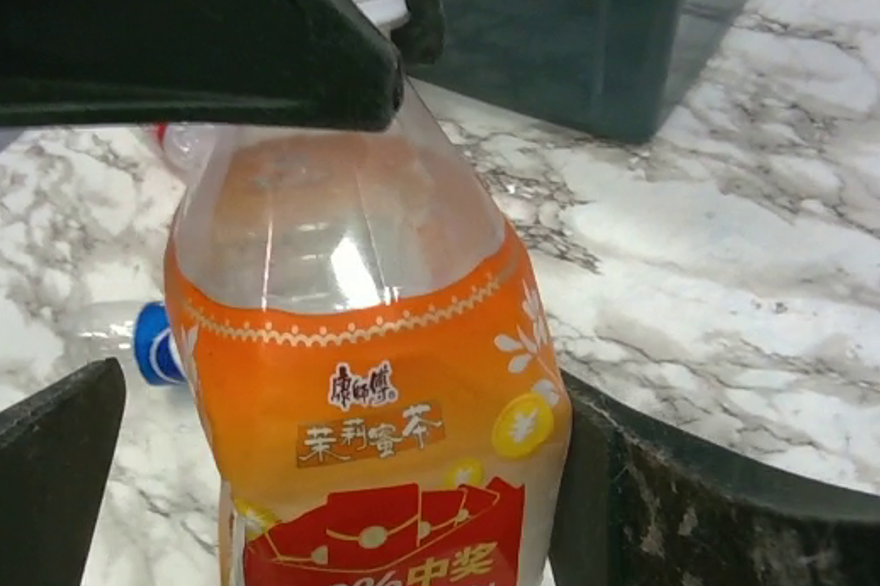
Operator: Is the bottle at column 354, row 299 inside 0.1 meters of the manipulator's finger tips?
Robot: Yep
